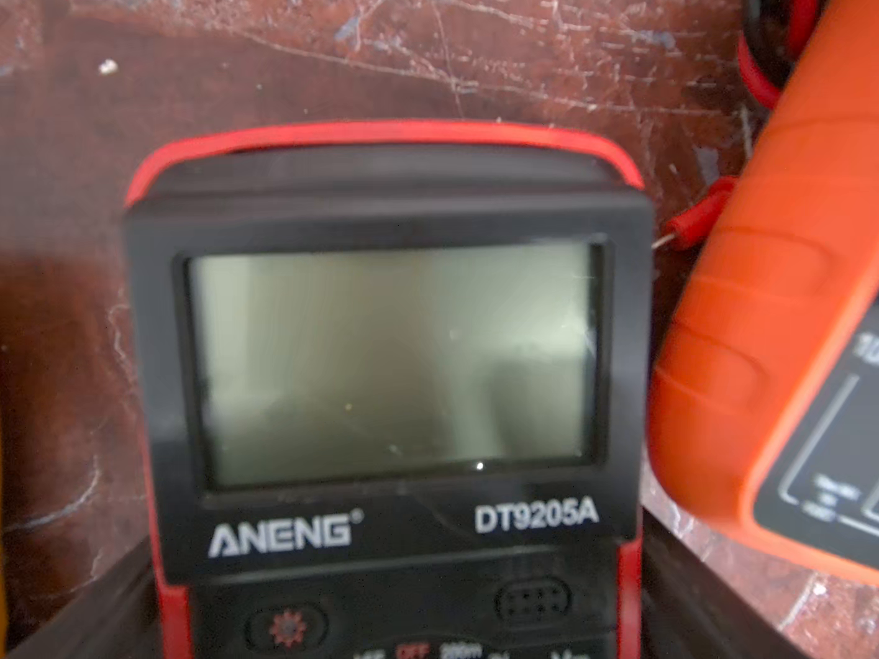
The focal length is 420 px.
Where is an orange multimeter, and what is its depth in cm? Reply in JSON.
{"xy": [828, 400], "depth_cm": 5.9}
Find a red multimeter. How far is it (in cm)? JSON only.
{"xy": [381, 499], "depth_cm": 6.3}
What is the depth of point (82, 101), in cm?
8.7
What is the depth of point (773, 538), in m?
0.07
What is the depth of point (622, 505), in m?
0.07
